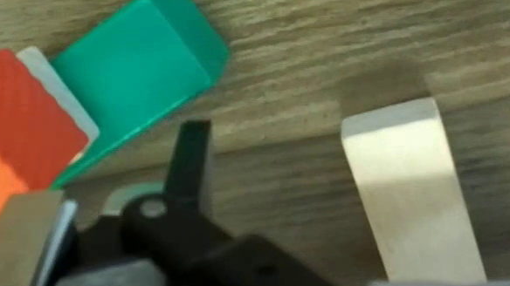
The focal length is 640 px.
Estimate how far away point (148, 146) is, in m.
0.204
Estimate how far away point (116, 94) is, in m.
0.167
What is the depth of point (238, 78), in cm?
19.4
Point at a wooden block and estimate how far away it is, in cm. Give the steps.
Position in the image: (394, 137)
Edges: (366, 213), (460, 186)
Span in pixels = √((460 - 366)² + (213 - 186)²) = 98 px
Actual span ≈ 2.9 cm
Depth = focal length × actual span / span in pixels = 640 × 2.9 / 98 = 18.9 cm
